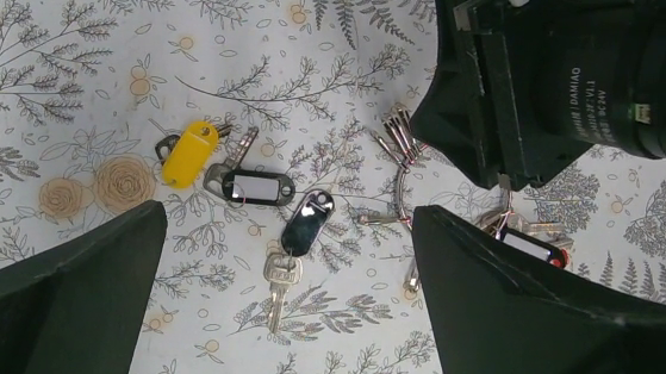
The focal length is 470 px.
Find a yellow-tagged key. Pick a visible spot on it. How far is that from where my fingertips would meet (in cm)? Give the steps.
Where the fingertips would meet: at (286, 214), depth ≈ 14.9 cm
Yellow-tagged key: at (198, 141), depth ≈ 30.3 cm
Forward = object depth - fingertip depth = 30.3 - 14.9 = 15.4 cm
Right of the fingertips ≈ -6.2 cm
Down from the fingertips ≈ -2.8 cm
Straight-line distance = √(forward² + right² + down²) = √(15.4² + (-6.2)² + (-2.8)²) = 16.8 cm
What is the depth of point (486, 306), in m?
0.096
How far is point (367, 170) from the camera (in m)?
0.322
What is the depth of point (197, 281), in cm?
30.6
